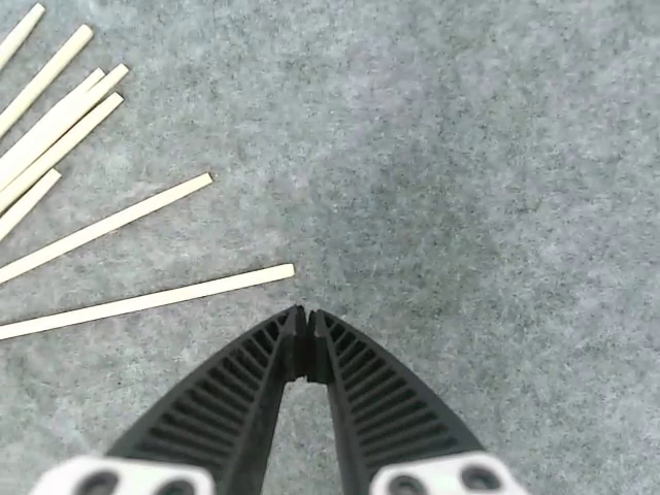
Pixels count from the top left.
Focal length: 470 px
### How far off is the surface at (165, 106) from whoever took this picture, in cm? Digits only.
20.1

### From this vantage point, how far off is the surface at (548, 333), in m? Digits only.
0.180

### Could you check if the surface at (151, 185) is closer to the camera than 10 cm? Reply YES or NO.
NO

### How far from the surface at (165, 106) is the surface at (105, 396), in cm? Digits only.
12.2

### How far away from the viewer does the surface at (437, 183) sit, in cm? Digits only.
19.0

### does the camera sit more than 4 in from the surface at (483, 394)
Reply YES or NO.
YES

